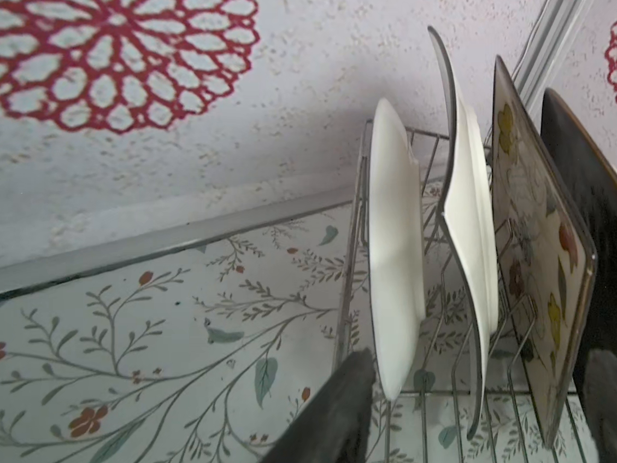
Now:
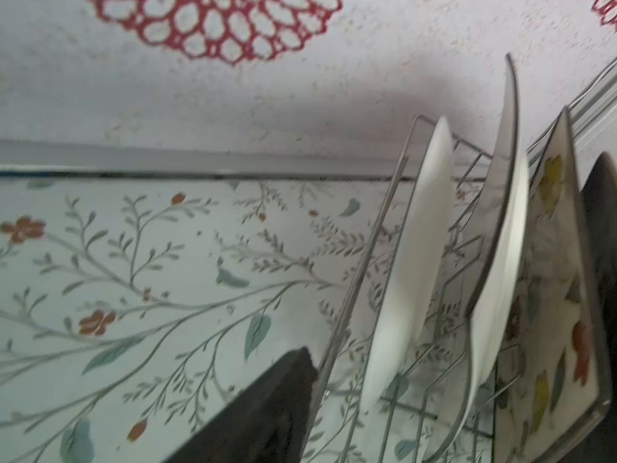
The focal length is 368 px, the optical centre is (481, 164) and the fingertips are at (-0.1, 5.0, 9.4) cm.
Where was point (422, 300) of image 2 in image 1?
[415, 287]
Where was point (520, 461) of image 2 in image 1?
[555, 385]
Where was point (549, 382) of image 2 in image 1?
[557, 300]
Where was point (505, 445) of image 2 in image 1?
[543, 392]
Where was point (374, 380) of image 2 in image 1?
[389, 371]
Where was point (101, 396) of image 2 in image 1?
out of view
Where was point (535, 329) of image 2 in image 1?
[534, 268]
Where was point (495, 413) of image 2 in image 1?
[526, 369]
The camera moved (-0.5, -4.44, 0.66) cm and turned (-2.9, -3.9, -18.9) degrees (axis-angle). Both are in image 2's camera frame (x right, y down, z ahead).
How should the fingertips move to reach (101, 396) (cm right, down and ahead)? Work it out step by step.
Match in image 1: out of view, so can't triangulate
Depth ≈ 21.8 cm
Right of the camera ≈ -22.7 cm
Down from the camera ≈ 13.0 cm
From the fingertips = (right, down, depth) - fingertips = (-22.7, 13.0, 21.8) - (-0.1, 5.0, 9.4) = (-22.6, 8.0, 12.4) cm
Between the fingers? no
